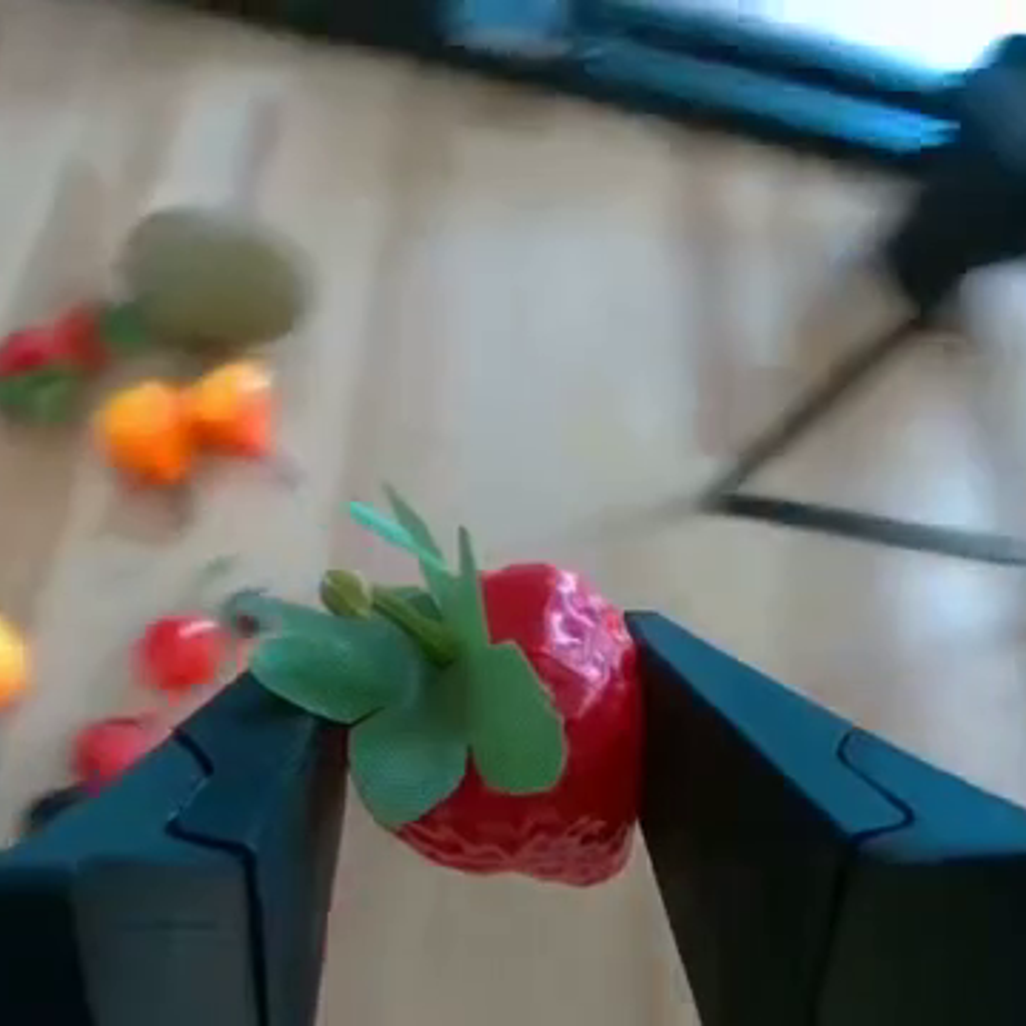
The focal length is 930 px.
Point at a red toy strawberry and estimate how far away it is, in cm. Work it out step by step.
Location: (471, 671)
Edges: (398, 834), (516, 565)
Span in the image = √((516 − 398)² + (834 − 565)²) = 294 px
Real span ≈ 2.9 cm
Depth = focal length × real span / span in the image = 930 × 2.9 / 294 = 9.2 cm
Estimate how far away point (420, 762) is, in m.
0.086
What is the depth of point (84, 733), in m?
0.287
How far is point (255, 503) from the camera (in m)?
0.335
